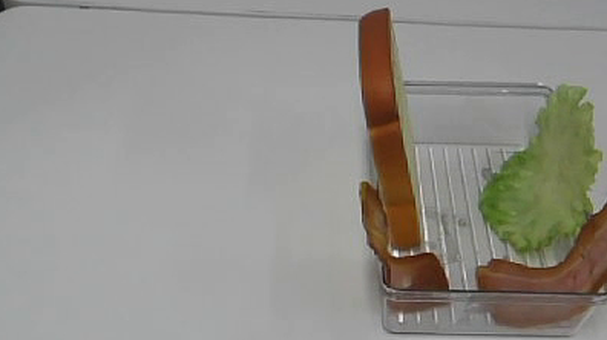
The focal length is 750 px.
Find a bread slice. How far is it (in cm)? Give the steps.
Position in the image: (383, 100)
Endpoints: (369, 13), (410, 248)
Size in the image = sqrt((410 - 369)^2 + (248 - 13)^2) = 239 px
Real size: about 14.3 cm
Depth = focal length * real size / size in the image = 750 * 14.3 / 239 = 44.9 cm
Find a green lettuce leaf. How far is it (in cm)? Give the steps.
Position in the image: (534, 204)
Endpoints: (508, 241), (592, 124)
Size in the image = sqrt((592 - 508)^2 + (241 - 124)^2) = 144 px
Real size: about 9.2 cm
Depth = focal length * real size / size in the image = 750 * 9.2 / 144 = 47.9 cm
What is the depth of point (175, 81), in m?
0.610
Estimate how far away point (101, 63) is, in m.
0.620
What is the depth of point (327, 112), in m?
0.594
